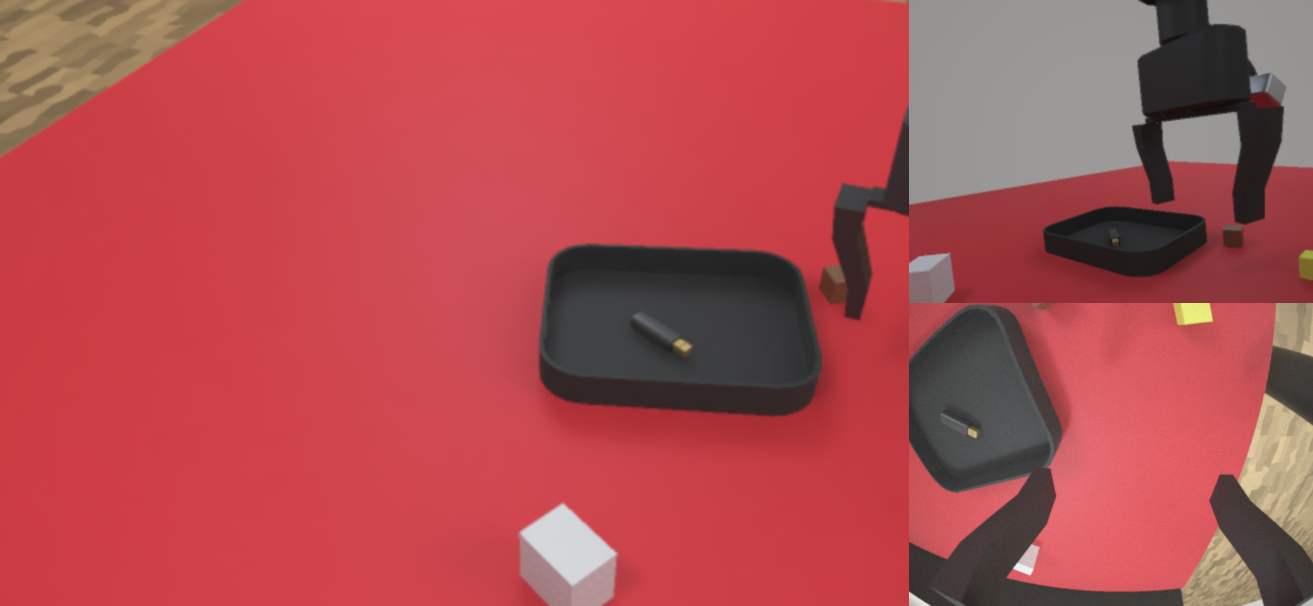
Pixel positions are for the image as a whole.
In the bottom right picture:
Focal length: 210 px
**Question:** Where's the tray relative to you, gripper frame, all three ways? I need it in centimeters. Answer in a sentence.
**Answer:** Measured from the fingertips in the gripper frame, the tray lies 14.5 centimeters to the left, 3.6 centimeters up and 7.6 centimeters forward.

**Question:** Up or down relative to the camera picture to get the arm pointing at the plug? Answer in a sentence.
**Answer:** To point straight at the plug, the robot's hand shifts in its camera picture up.

**Question:** How far apart are the jaw tips and the block at 1192,308? I need it in centimeters. Answer in a sentence.
**Answer:** From the fingertips, the distance to the block at 1192,308 comes to 12.6 centimeters.

**Question:** Check whether the plug lies right of the TCP.
**Answer:** no

**Question:** Distance of the plug from the lens? I need it in centimeters. Answer in a sentence.
**Answer:** The camera sees the plug at a depth of 17.2 centimeters.

